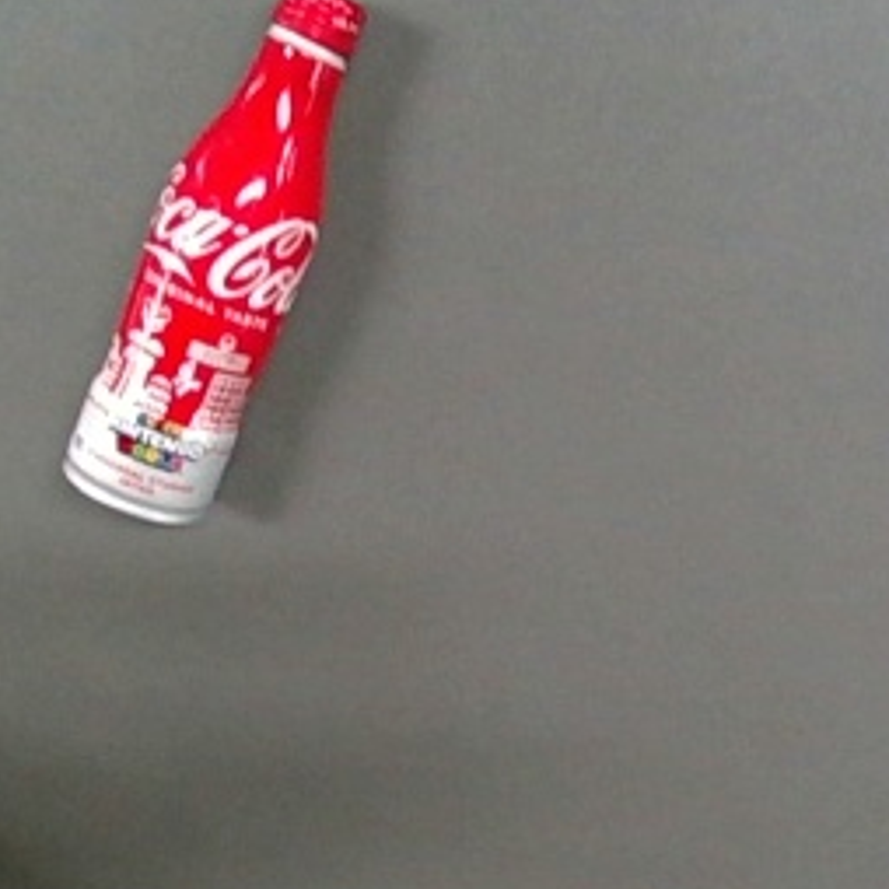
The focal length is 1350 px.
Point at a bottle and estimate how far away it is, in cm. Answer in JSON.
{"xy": [243, 204], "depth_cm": 43.7}
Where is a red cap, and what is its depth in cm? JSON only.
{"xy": [320, 12], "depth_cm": 43.0}
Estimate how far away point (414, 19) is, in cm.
46.6
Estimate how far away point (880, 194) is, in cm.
48.0
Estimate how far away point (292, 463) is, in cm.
50.9
